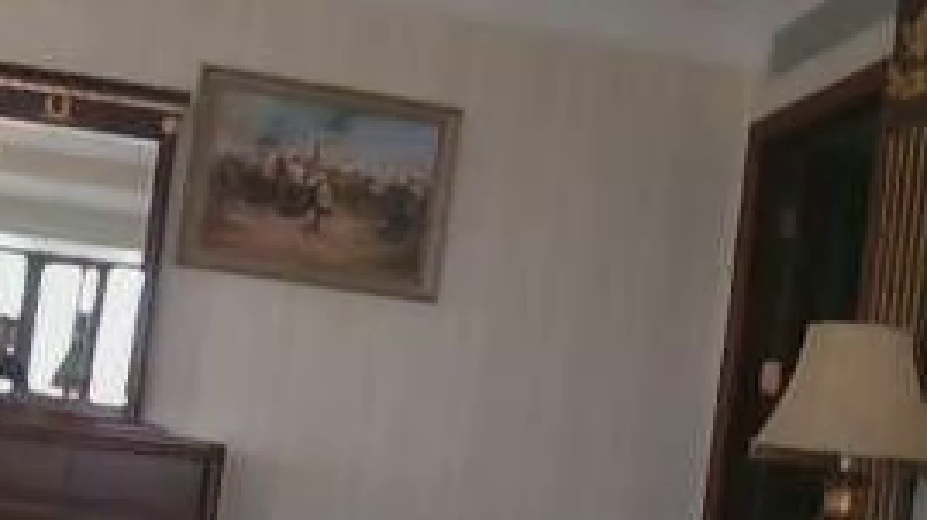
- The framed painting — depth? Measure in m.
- 4.11 metres
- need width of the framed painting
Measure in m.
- 0.79 metres
